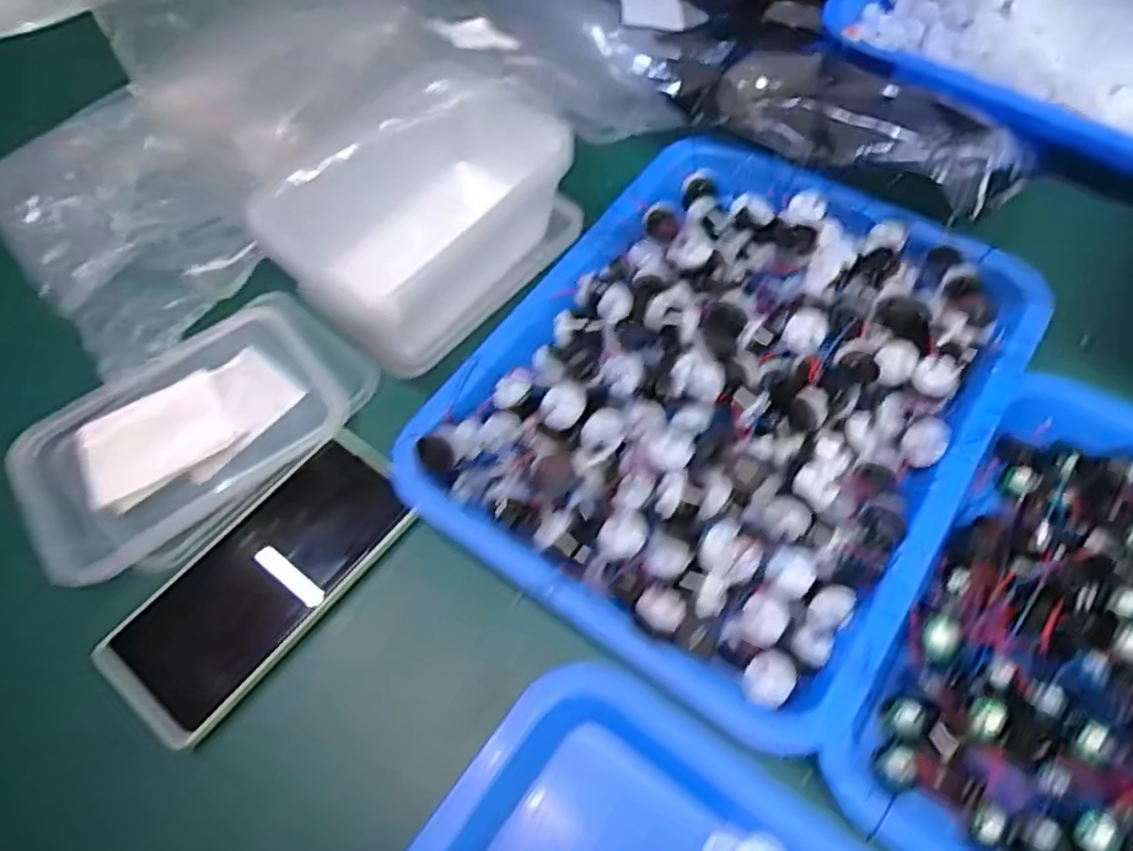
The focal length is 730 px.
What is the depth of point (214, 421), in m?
0.40
